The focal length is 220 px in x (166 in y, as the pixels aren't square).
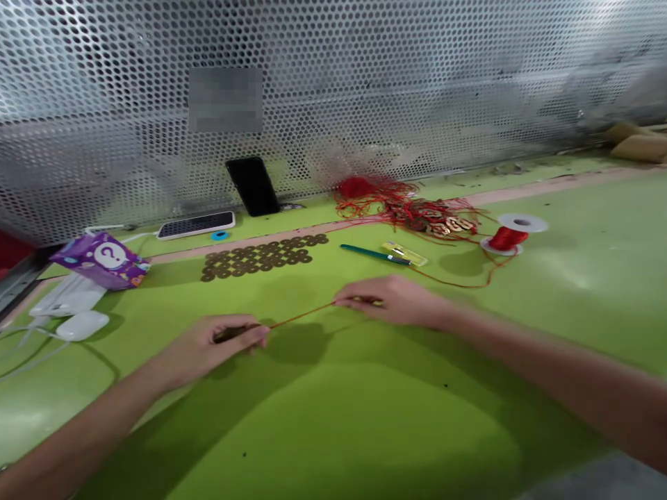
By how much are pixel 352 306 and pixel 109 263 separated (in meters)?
0.379

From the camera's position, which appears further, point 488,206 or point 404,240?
point 488,206

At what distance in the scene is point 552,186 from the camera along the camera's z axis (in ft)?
1.851

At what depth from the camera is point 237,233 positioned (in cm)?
46.3

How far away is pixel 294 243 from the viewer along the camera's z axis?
423mm

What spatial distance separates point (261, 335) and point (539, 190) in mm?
727

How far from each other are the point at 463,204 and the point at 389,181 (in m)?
0.224

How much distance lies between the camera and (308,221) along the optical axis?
0.489 metres

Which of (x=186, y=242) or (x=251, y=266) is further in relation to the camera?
(x=186, y=242)

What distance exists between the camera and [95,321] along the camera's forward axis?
0.942 feet

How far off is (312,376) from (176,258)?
1.217 ft

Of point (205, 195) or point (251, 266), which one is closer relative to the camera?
point (251, 266)

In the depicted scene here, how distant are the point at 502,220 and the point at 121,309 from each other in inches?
23.85

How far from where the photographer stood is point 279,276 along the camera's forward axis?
1.159 ft

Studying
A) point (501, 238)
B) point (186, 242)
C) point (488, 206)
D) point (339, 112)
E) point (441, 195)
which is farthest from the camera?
point (339, 112)

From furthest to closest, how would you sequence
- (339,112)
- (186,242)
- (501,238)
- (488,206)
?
(339,112), (488,206), (186,242), (501,238)

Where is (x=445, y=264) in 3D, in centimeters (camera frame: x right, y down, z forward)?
(17.5, 3.1, 35.4)

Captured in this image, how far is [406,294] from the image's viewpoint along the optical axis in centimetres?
21.6

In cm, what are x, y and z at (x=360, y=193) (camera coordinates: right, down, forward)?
(6.8, -19.6, 57.5)

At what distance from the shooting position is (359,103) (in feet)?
2.169

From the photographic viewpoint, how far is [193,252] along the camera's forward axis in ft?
1.380

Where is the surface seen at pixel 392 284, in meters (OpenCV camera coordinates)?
(0.057, 0.045, 0.218)

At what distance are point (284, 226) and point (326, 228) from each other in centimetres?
9.7
